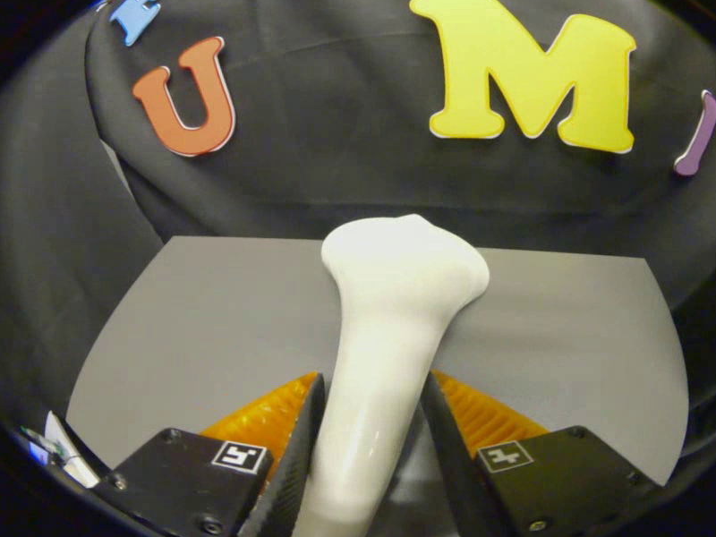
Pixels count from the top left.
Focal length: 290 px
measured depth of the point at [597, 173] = 35 centimetres
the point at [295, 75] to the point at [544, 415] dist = 56 centimetres
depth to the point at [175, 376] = 18 centimetres
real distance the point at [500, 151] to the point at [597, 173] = 20 centimetres
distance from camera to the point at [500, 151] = 39 centimetres
